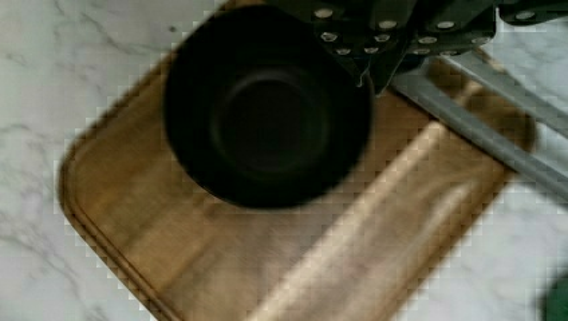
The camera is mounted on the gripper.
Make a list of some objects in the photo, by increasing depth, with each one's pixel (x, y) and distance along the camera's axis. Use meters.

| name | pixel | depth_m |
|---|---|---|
| wooden cutting board | [358, 250] | 0.373 |
| metal tongs | [415, 86] | 0.378 |
| black bowl | [257, 113] | 0.389 |

